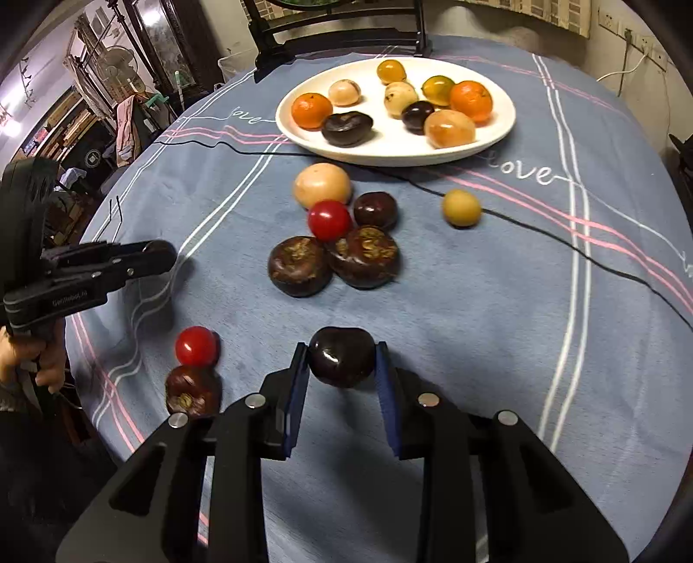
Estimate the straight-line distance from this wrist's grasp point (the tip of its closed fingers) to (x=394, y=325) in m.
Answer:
0.04

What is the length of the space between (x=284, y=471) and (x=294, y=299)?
0.367ft

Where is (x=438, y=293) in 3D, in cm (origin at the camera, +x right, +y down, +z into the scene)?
(5.8, 0.6, 15.5)

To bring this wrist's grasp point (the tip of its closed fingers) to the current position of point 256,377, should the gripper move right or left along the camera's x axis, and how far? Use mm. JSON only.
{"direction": "left", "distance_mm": 56}

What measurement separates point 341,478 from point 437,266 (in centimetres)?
14.1

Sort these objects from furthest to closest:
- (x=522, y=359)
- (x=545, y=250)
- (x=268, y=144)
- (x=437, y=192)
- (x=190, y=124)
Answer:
(x=190, y=124)
(x=268, y=144)
(x=437, y=192)
(x=545, y=250)
(x=522, y=359)

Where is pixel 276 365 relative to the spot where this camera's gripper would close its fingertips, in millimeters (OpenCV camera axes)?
(-43, 15, 27)

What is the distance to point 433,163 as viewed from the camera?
186mm

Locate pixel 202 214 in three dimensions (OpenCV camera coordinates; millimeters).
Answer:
(-147, -71, 243)

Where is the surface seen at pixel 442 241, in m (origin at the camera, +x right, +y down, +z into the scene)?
(0.068, -0.028, 0.171)

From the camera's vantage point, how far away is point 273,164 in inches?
10.03

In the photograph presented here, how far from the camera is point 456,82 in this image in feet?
0.81

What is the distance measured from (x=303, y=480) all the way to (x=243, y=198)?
244 millimetres

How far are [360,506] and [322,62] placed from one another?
62.6 cm

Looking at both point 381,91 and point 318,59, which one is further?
point 318,59

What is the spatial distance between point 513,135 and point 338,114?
0.18 m

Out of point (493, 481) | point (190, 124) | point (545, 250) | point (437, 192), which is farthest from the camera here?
point (190, 124)

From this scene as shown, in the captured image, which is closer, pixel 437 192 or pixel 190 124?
pixel 437 192

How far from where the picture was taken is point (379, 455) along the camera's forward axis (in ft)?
0.40

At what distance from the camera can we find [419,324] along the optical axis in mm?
148

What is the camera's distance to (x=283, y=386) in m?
0.08

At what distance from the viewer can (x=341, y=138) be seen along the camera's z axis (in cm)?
21.7

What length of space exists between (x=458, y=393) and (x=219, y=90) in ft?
2.27

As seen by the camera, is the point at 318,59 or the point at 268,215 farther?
the point at 318,59

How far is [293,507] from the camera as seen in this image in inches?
4.41

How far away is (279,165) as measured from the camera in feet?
0.82

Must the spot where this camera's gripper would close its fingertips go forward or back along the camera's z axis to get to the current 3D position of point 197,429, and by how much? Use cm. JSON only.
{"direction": "back", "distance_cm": 6.7}
